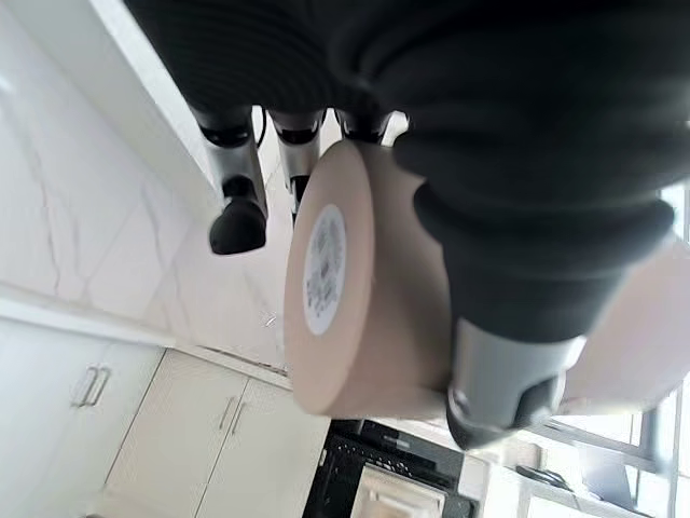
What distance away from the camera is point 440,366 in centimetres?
8.7

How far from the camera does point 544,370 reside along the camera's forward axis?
6.9 cm

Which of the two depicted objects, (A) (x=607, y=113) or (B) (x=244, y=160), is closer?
(A) (x=607, y=113)

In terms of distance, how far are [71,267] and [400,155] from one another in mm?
1757

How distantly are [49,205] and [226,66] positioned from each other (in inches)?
61.33

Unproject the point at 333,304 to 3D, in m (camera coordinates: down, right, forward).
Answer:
(0.008, -0.005, 0.101)

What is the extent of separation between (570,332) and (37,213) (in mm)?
1607

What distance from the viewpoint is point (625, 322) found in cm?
10.3

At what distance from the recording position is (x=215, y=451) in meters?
1.499

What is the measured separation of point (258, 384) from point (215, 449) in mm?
319

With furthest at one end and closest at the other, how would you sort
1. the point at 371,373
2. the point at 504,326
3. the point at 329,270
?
1. the point at 329,270
2. the point at 371,373
3. the point at 504,326

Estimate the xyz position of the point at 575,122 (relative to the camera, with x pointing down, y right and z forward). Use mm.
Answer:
(-20, 30, 45)

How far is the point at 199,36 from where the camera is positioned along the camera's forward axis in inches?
2.83

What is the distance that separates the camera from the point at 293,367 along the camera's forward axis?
13.1 cm

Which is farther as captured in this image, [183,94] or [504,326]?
[183,94]

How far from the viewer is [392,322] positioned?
83 mm

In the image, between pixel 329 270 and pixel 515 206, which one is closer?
pixel 515 206

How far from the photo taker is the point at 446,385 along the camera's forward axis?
90mm

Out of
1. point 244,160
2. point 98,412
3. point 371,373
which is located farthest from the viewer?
point 98,412

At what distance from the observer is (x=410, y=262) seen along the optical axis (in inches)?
3.24

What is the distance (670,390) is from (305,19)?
0.155 m

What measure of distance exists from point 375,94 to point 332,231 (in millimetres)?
48

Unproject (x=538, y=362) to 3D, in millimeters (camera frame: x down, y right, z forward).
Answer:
(17, 38, 68)
